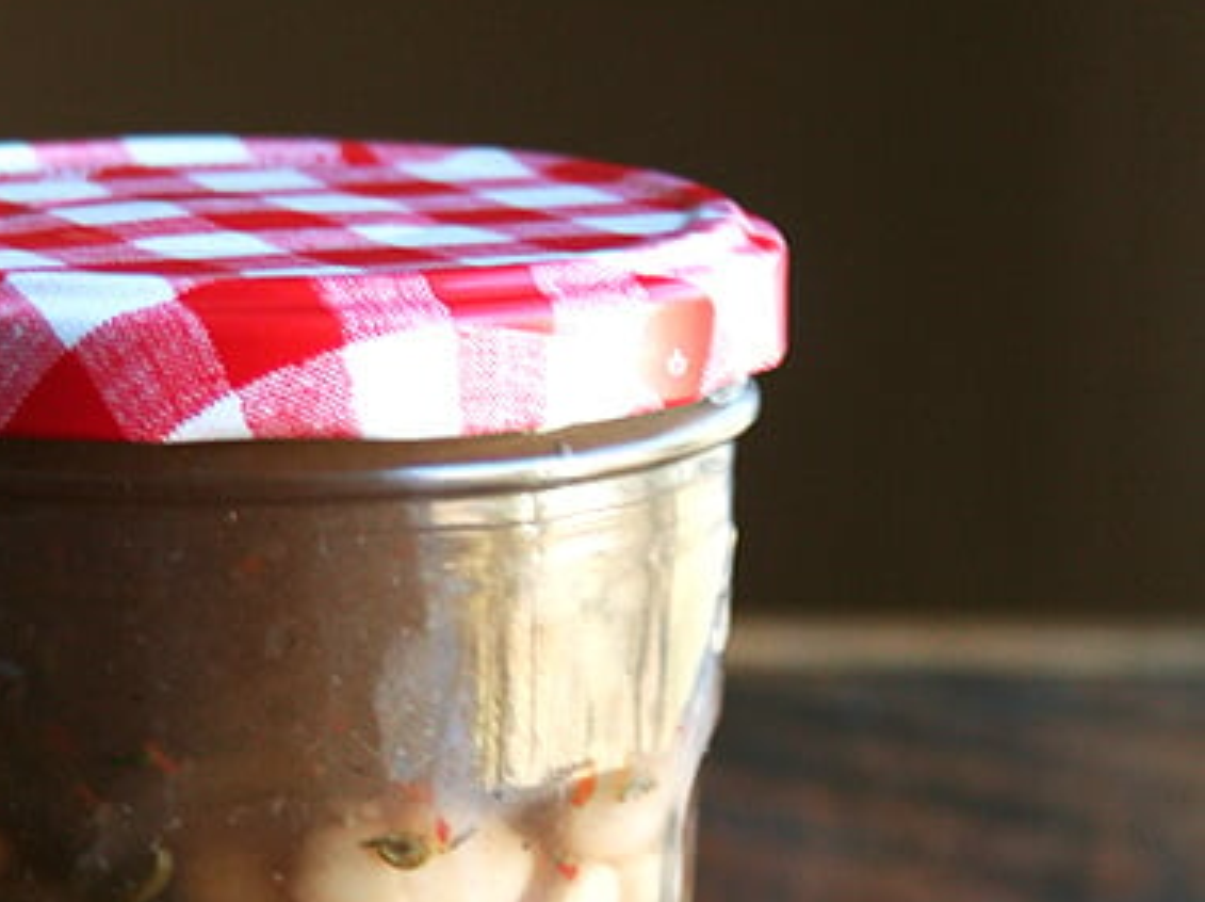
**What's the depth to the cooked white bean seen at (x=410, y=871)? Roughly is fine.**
36cm

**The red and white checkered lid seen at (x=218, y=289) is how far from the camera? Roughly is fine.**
34cm

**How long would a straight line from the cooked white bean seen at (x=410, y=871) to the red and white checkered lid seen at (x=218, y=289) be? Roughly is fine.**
5cm

